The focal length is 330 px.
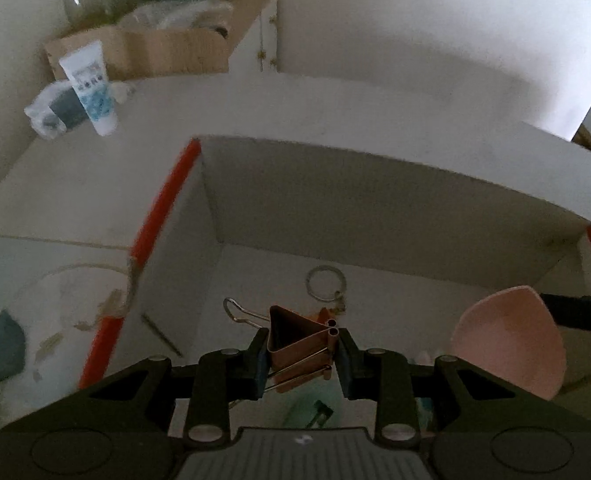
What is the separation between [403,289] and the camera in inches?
9.65

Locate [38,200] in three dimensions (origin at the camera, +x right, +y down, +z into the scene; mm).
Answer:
(-299, -51, 296)

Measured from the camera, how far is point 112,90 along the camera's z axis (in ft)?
1.315

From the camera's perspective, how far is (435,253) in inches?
8.90

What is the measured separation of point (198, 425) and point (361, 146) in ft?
1.094

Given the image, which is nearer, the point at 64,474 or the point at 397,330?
the point at 64,474

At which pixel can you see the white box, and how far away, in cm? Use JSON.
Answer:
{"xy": [350, 193], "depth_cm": 19.9}

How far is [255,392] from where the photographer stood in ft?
0.322

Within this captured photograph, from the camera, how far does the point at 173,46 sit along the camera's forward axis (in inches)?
16.14

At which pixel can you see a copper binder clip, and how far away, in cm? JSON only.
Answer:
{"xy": [302, 343], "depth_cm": 13.3}

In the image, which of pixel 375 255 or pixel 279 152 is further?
pixel 375 255

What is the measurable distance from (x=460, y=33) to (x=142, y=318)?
1.159 m

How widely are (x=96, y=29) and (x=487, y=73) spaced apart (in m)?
1.156

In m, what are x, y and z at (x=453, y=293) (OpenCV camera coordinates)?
(0.128, 0.042, 0.244)

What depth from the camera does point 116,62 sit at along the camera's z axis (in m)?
0.418

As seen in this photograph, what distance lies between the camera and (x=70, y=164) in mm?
328

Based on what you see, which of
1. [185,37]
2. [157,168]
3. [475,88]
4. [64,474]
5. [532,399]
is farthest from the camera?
[475,88]

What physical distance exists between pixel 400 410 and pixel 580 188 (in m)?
0.498

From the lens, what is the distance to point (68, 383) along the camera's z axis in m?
0.190
